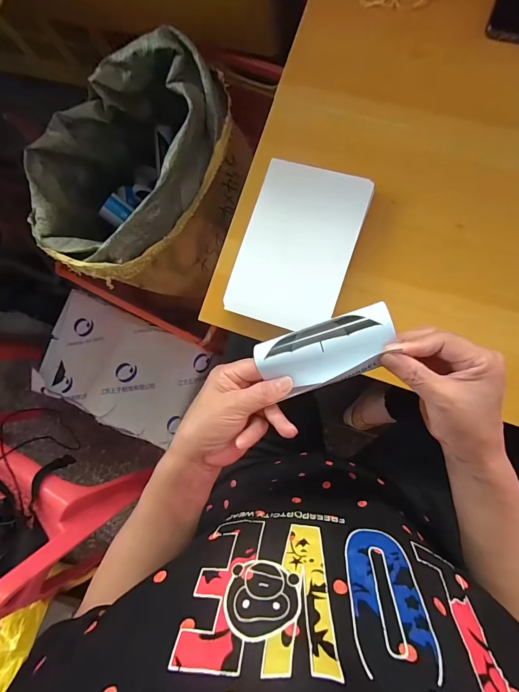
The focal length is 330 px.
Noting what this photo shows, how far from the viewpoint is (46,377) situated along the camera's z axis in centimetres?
82.2

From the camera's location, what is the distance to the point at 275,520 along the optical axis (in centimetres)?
28.4

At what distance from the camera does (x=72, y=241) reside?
1.696 ft

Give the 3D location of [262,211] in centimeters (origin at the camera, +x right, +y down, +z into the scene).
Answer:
(0.4, -15.9, 39.6)

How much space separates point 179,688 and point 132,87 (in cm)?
71.4

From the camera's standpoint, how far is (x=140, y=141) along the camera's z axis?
0.680 m

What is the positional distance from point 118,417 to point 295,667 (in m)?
0.699

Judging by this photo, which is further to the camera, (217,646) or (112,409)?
(112,409)

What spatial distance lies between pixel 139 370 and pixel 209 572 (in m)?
0.614

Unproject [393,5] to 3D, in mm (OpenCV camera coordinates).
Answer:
(165, -419, 414)

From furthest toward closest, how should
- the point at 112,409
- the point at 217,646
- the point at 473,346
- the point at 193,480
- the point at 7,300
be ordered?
1. the point at 7,300
2. the point at 112,409
3. the point at 193,480
4. the point at 473,346
5. the point at 217,646

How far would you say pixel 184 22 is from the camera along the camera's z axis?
33.78 inches

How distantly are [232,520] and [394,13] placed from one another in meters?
0.608

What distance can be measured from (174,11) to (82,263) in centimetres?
79.1

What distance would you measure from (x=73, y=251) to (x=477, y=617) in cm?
59.6

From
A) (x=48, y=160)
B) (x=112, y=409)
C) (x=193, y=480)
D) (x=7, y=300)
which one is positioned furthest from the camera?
(x=7, y=300)

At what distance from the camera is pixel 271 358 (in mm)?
294

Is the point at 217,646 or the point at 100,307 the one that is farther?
the point at 100,307

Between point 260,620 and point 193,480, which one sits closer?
point 260,620

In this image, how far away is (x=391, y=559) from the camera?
242mm

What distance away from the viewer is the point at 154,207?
1.534 feet

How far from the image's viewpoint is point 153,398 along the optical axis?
0.786 metres

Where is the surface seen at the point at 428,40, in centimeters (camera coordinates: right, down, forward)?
(20.7, -37.4, 41.1)
